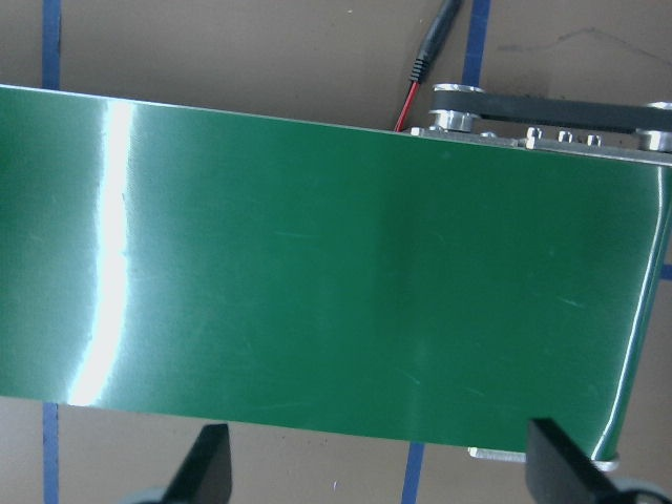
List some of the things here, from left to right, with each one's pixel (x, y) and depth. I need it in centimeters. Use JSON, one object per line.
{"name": "green conveyor belt", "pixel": [154, 258], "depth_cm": 23.5}
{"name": "black power cable", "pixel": [438, 32], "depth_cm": 27.4}

